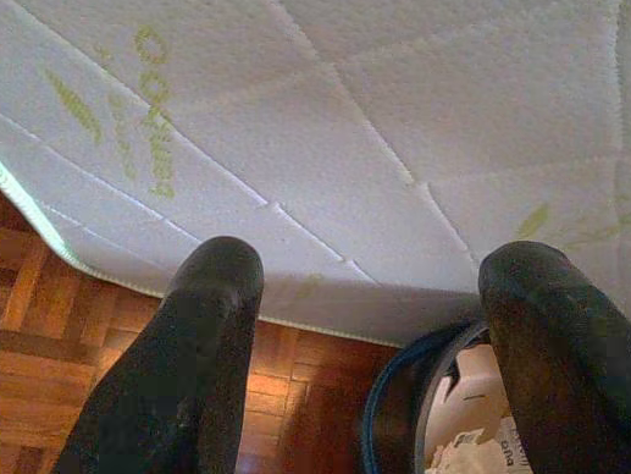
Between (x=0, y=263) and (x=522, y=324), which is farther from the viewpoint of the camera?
(x=0, y=263)

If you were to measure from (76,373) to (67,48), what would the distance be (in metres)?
0.492

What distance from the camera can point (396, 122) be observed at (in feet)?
0.773

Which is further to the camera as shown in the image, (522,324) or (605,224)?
(605,224)

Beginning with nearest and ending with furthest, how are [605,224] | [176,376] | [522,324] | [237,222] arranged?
[176,376] → [522,324] → [605,224] → [237,222]

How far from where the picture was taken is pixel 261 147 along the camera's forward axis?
0.910 feet

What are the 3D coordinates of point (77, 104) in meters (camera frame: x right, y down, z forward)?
(-0.127, -0.071, 0.271)

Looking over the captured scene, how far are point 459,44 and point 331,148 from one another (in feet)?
0.319

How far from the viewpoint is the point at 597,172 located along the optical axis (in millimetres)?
249

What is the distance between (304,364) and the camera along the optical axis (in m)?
0.683

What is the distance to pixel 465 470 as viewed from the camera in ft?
1.767

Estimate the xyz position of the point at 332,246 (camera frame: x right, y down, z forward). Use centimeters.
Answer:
(1.4, 0.8, 40.3)

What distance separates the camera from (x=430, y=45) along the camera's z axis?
0.616 ft

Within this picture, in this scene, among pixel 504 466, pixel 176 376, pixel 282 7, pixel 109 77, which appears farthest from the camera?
pixel 504 466

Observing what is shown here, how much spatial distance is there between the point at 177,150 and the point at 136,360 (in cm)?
25.0

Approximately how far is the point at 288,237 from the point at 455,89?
218 millimetres

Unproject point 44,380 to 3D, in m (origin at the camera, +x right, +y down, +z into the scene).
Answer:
(-0.322, 0.171, 0.603)

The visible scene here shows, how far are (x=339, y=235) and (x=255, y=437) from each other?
378 millimetres

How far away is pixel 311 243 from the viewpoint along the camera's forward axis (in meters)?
0.404

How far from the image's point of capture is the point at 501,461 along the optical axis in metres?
0.565

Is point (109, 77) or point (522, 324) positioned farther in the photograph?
point (109, 77)

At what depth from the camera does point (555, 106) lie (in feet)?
0.678

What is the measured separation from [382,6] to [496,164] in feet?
0.378
